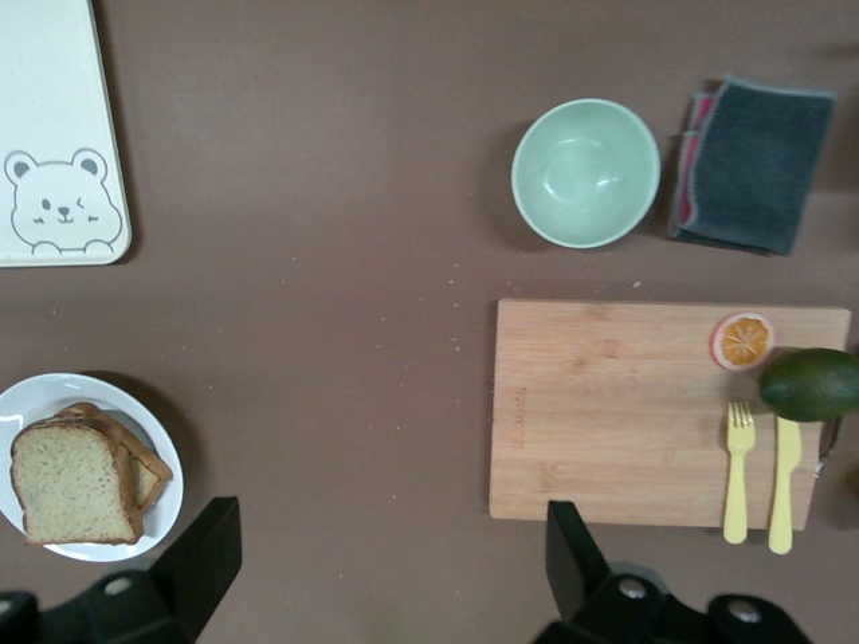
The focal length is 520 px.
Q: lateral offset of the cutting board near (612, 395) from the end effector's fingertips. Round it. Tell me briefly.
Should be 19cm right.

Q: lateral offset of the green fruit from the end effector's fingertips. Round it. Tell me briefly.
Should be 34cm right.

How far in front of the tool tip does the cutting board near (612, 395) sit along the gripper's pointing direction, ignoring sideways offset? Round it. Tell me briefly.
34cm in the pointing direction.

How much reach is still needed along the approach axis to get level with the green fruit? Round it. Tell me briefly.
Around 27cm to go.

